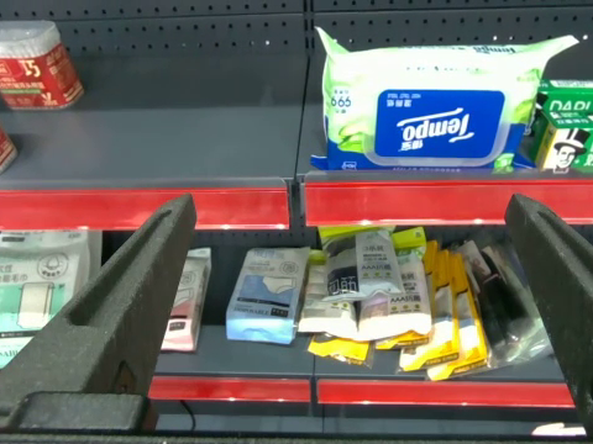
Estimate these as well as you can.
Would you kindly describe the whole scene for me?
A gripper with two dark jaws is facing dark grey shelves with red front strips. The upper shelf holds a large Tempo wipes pack, a green box and red-labelled containers at the left. The lower shelf holds an assortment of packaged goods in white, blue, grey, pink and yellow packaging.
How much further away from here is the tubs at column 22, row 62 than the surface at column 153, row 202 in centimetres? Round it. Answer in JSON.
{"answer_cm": 8}
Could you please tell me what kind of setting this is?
Store-style display shelves
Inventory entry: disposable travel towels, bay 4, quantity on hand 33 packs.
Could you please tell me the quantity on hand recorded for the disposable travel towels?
33 packs
